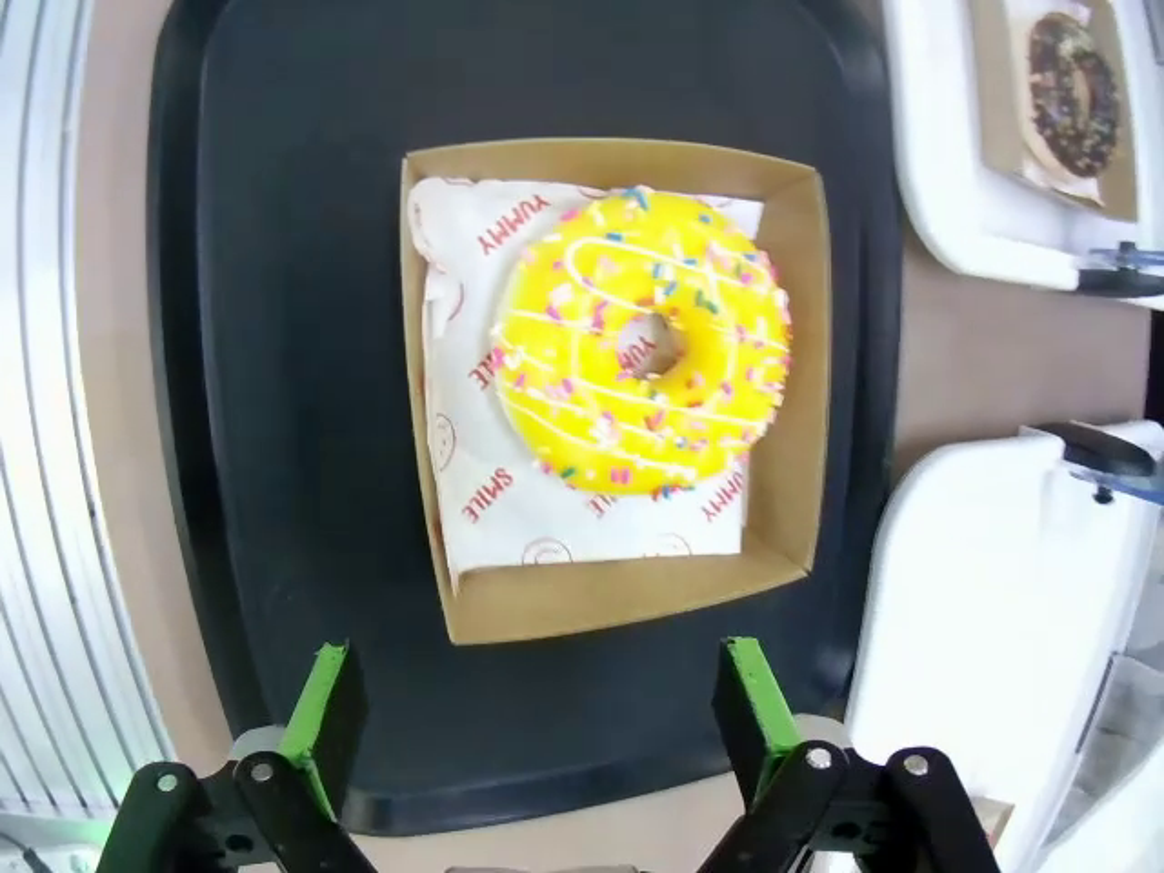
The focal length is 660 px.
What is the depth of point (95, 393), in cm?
17.6
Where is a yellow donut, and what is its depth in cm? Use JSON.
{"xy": [641, 253], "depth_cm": 17.6}
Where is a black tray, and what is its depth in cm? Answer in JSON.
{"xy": [293, 104], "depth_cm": 17.5}
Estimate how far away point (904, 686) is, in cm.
30.3
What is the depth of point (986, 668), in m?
0.33
